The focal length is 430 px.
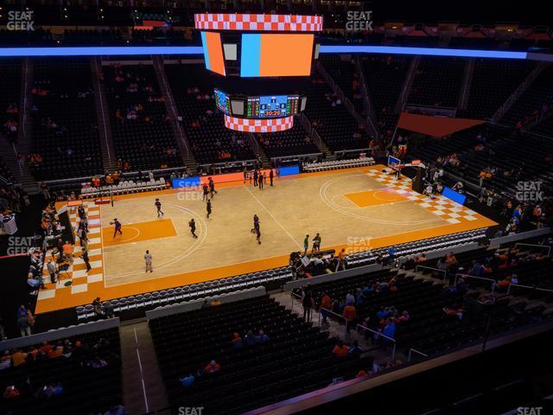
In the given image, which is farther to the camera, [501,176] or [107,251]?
[501,176]

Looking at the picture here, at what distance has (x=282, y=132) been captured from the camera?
37.2 m

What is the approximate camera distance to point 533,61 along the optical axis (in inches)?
1481

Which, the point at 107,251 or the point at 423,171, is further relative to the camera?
the point at 423,171

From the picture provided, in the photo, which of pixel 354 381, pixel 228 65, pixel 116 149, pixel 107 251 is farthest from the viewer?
pixel 116 149

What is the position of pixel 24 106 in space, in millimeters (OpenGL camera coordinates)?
(-19605, 7835, -33281)

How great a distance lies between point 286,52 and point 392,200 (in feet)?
47.7

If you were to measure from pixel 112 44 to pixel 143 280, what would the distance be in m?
20.7

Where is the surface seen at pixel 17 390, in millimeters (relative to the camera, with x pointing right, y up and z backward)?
(-6180, -4364, -10211)

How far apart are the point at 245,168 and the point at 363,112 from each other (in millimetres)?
16070

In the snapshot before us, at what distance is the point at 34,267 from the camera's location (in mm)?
19203

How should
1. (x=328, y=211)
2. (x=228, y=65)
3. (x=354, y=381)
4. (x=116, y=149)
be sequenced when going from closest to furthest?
(x=354, y=381)
(x=228, y=65)
(x=328, y=211)
(x=116, y=149)

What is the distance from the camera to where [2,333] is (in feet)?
48.3

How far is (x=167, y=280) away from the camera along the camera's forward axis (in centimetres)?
1889

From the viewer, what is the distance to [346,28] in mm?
47031

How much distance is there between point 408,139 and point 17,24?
113 ft

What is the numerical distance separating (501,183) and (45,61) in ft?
125

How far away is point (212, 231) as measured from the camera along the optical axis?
76.8ft

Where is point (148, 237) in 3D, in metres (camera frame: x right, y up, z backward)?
(-6.82, -1.58, -22.72)

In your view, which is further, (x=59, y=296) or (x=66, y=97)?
(x=66, y=97)

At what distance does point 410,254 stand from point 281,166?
15946 millimetres

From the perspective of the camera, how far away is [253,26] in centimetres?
1586

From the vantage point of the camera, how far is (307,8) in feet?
154
